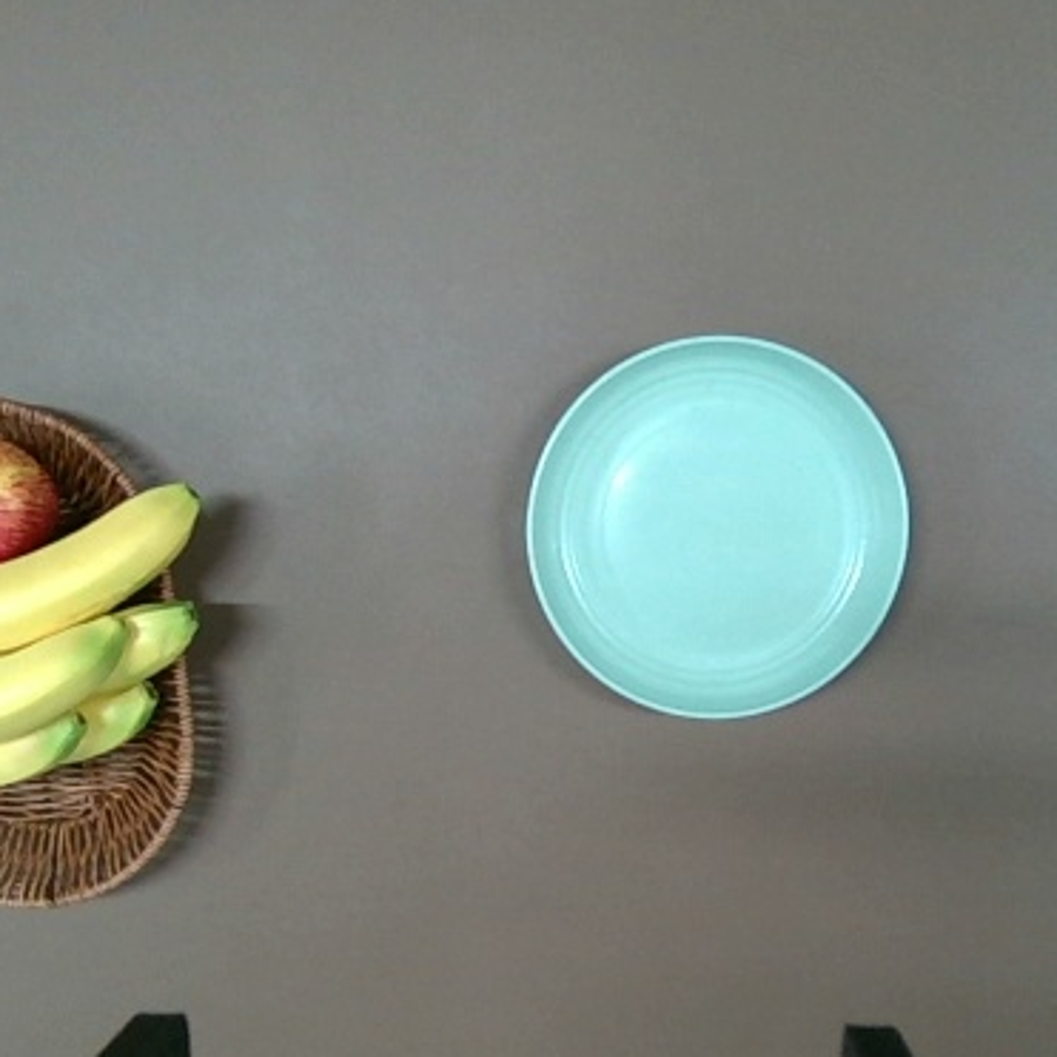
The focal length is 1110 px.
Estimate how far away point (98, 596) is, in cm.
54.0
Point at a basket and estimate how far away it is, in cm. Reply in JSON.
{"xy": [61, 836], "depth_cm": 63.0}
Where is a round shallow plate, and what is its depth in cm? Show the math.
Location: (722, 494)
Endpoints: (528, 527), (907, 527)
Span in pixels = 907 - 528 = 379 px
Physical span ≈ 19.8 cm
Depth = focal length * physical span / span in pixels = 1110 * 19.8 / 379 = 58.0 cm
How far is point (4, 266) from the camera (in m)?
0.584
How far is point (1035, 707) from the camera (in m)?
0.612
